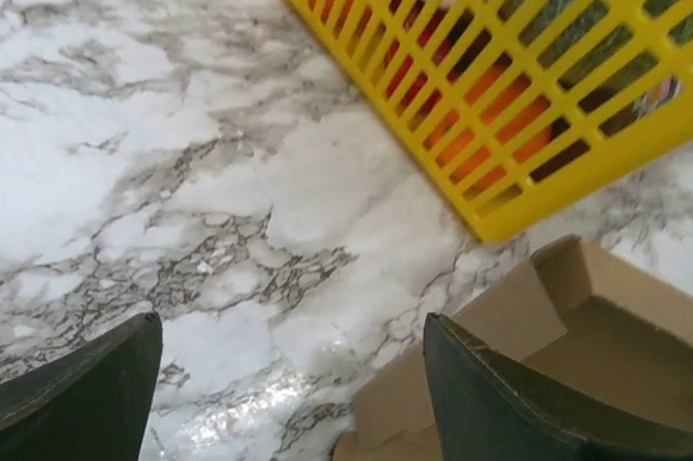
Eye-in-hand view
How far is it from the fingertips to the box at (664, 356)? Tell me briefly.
Distance from the fingertips to the box at (664, 356): 16.9 cm.
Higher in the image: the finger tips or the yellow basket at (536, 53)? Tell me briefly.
In the image, the yellow basket at (536, 53) appears higher than the finger tips.
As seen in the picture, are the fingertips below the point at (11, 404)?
No.
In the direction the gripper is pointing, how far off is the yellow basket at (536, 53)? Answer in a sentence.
Only counting the approach direction, the yellow basket is forward of the fingertip plane by 16.7 cm.
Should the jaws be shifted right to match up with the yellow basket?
Yes.
